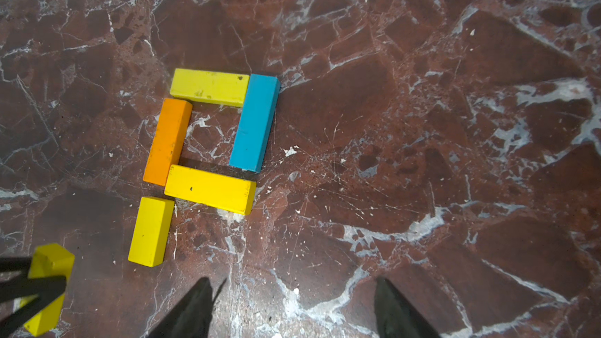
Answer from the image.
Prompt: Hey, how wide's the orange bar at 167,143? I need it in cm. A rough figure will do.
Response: Best guess: 3 centimeters.

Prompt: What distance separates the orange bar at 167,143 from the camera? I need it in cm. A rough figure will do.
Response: The orange bar at 167,143 sits about 25 centimeters away.

